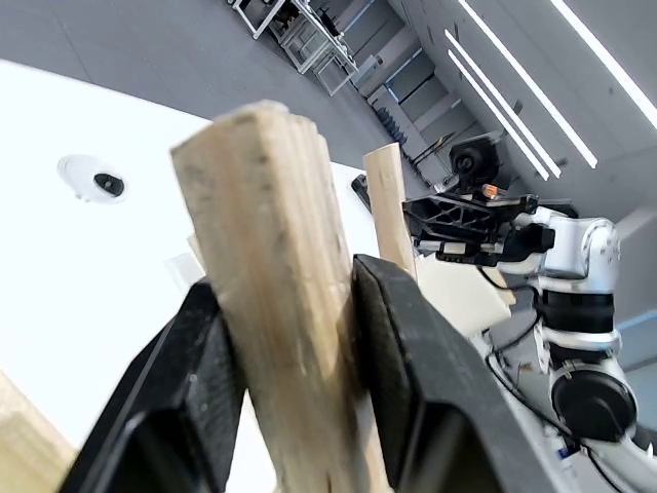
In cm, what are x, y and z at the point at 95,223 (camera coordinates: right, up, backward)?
(-18.3, 2.7, -25.1)

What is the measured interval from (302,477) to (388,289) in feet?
0.153

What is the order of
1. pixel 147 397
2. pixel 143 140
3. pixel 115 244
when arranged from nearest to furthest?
pixel 147 397 < pixel 115 244 < pixel 143 140

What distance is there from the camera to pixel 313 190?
0.064 metres

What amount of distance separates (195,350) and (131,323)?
0.714ft

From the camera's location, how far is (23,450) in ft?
0.417

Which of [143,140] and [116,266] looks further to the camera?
[143,140]

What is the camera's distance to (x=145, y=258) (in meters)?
0.268

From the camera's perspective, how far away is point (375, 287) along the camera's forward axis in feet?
0.220

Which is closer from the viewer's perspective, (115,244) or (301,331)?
(301,331)

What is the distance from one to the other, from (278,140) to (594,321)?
354 mm

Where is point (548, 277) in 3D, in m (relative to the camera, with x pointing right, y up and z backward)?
(0.208, -0.019, -0.288)

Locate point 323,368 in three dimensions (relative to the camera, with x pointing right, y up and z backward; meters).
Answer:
(0.000, -0.022, -0.062)

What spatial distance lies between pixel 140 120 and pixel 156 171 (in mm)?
73

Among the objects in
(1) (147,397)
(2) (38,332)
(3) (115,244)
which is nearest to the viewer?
(1) (147,397)

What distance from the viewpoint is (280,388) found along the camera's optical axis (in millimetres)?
65

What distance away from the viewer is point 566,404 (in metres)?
0.301

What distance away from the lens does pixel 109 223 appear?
0.851 ft

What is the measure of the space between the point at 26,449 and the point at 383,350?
16.6 centimetres

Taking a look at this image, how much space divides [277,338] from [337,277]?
0.017m

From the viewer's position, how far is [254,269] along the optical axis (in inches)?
2.38

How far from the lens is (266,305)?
0.201ft

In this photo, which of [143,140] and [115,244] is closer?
[115,244]
